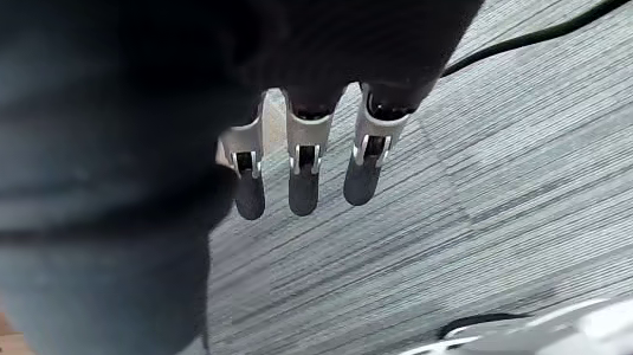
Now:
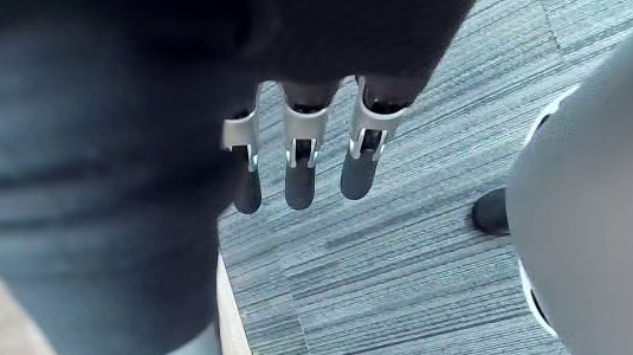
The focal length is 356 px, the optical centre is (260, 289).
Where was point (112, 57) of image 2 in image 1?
on the gripper
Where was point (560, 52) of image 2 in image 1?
[469, 222]
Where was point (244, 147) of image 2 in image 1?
on the gripper
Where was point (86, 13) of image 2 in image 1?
on the gripper
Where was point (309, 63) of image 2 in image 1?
on the gripper
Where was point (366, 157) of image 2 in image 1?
on the gripper
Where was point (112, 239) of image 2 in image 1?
on the gripper
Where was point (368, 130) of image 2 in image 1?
on the gripper
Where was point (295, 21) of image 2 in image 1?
on the gripper
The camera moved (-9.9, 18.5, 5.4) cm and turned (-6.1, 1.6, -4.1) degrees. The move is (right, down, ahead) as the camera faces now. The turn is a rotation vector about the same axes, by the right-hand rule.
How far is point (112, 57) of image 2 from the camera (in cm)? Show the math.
Same point in image 1: it moves with the camera, so can't triangulate
Depth by eye ≈ 4.2 cm
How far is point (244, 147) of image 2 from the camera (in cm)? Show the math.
Same point in image 1: it moves with the camera, so can't triangulate
Depth by eye ≈ 14.4 cm
